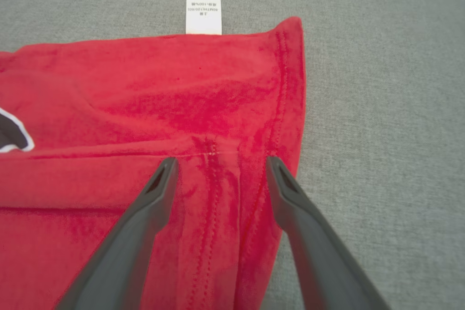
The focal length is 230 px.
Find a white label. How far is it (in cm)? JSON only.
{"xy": [204, 16], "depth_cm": 16.4}
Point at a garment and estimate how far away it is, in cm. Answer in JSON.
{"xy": [103, 119], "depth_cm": 12.9}
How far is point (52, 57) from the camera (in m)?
0.155
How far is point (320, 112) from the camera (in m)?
0.143
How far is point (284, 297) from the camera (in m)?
0.101
